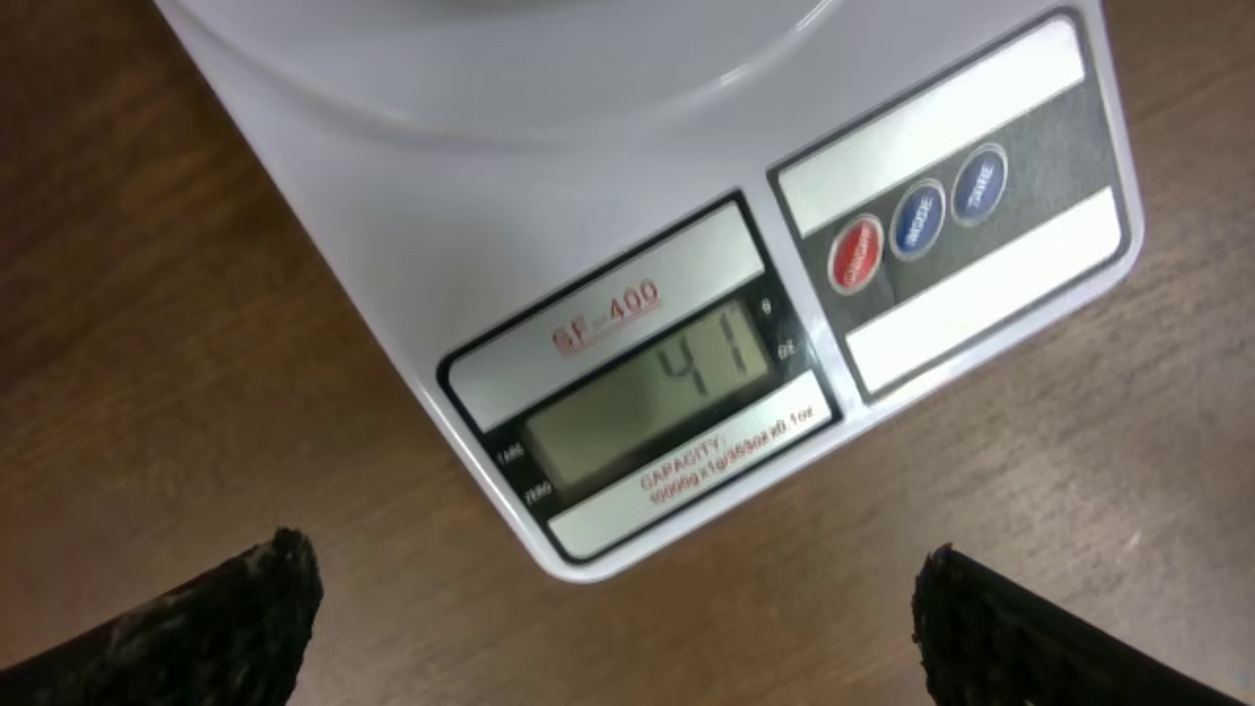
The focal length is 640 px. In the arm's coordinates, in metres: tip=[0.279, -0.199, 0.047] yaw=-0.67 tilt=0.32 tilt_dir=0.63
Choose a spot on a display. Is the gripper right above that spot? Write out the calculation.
Display: pixel (691, 371)
Going straight down, the gripper lands at: (608, 486)
Gap right in the picture ≈ 0.017 m
Gap up in the picture ≈ 0.025 m
Picture right, in the arm's axes = (cos(yaw), sin(yaw)) = (cos(-0.67), sin(-0.67)) = (0.784, -0.621)
Picture up, in the arm's axes = (-sin(yaw), cos(yaw)) = (0.621, 0.784)
Move = gap right · picture right + gap up · picture up = 0.017 · (0.784, -0.621) + 0.025 · (0.621, 0.784) = (0.029, 0.009) m
Goal = tip + move = (0.279, -0.199) + (0.029, 0.009) = (0.308, -0.190) m
Distance to move = √(0.029² + 0.009²) = 0.030 m
Lined up (within 0.02 m)? 0.030 ≥ 0.02, so no
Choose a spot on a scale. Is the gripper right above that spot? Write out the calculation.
Scale: pixel (695, 218)
Going straight down, the gripper lands at: (608, 486)
Gap right in the picture ≈ 0.016 m
Gap up in the picture ≈ 0.055 m
Picture right, in the arm's axes = (cos(yaw), sin(yaw)) = (cos(-0.67), sin(-0.67)) = (0.784, -0.621)
Picture up, in the arm's axes = (-sin(yaw), cos(yaw)) = (0.621, 0.784)
Move = gap right · picture right + gap up · picture up = 0.016 · (0.784, -0.621) + 0.055 · (0.621, 0.784) = (0.047, 0.033) m
Goal = tip + move = (0.279, -0.199) + (0.047, 0.033) = (0.326, -0.166) m
Distance to move = √(0.047² + 0.033²) = 0.057 m
Lined up (within 0.02 m)? 0.057 ≥ 0.02, so no
